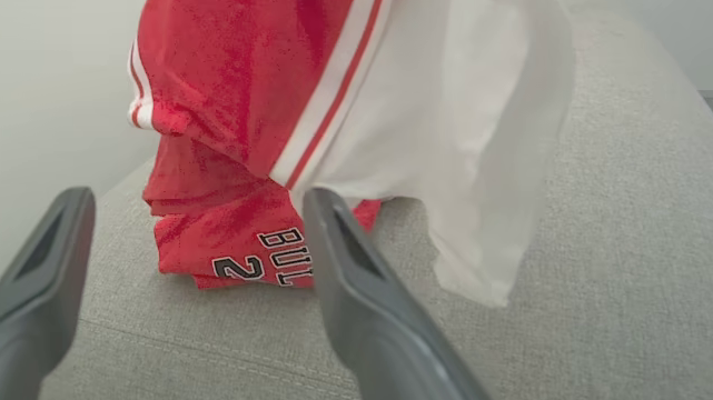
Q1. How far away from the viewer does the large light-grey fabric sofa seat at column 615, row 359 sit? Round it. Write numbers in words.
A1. Thirty centimetres

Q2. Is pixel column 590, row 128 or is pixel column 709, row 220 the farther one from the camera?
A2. Pixel column 590, row 128

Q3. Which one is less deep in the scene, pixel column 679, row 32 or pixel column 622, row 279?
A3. Pixel column 622, row 279

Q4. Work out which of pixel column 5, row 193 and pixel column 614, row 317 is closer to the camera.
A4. Pixel column 614, row 317

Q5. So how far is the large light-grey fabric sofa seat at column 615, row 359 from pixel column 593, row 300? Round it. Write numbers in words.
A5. Four centimetres

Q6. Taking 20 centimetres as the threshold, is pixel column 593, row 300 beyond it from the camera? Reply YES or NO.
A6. YES

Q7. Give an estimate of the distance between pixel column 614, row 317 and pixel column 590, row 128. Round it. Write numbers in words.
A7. Twenty-two centimetres

